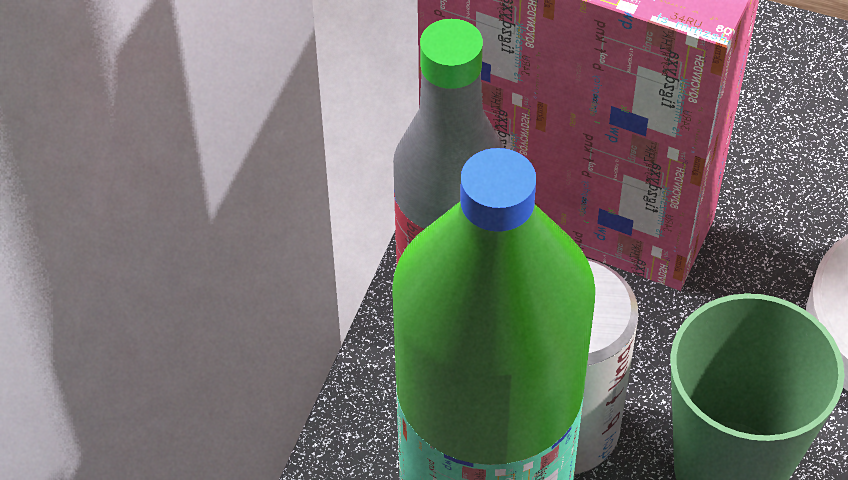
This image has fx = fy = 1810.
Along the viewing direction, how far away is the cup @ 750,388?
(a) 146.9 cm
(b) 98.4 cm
b
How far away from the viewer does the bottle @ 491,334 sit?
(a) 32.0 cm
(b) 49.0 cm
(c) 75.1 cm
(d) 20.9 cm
c
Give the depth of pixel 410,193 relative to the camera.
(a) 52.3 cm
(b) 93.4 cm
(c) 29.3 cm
b
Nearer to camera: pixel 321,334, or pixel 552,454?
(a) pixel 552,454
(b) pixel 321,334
a
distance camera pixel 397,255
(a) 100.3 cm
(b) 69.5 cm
a
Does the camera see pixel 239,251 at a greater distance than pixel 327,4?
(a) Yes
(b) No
b
